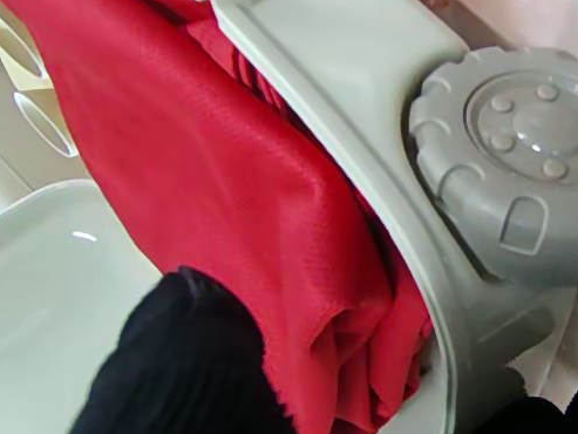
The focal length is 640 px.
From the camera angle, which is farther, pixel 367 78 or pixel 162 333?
pixel 367 78

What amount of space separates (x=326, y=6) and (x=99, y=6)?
0.229ft

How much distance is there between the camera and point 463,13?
6.73 inches

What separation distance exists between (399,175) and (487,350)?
0.035 meters

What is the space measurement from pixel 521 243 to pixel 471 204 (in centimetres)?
1.1

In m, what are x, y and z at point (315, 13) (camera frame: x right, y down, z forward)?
(0.006, -0.042, 0.138)

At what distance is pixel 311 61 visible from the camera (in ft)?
0.424

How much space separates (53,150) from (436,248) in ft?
2.166

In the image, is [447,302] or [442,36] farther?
[442,36]

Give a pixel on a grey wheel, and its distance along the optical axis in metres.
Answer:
[544,160], 0.110 metres

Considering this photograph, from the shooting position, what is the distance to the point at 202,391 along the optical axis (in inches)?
2.82

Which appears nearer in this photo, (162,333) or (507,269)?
(162,333)

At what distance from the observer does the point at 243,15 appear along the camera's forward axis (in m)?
0.137

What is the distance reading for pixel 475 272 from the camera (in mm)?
108

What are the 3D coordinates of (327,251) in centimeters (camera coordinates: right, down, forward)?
(0.8, 0.7, 13.3)

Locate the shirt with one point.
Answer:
(204, 160)

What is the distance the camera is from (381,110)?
0.122 m

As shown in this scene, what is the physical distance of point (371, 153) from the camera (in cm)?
11.6

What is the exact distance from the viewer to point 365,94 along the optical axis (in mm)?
124
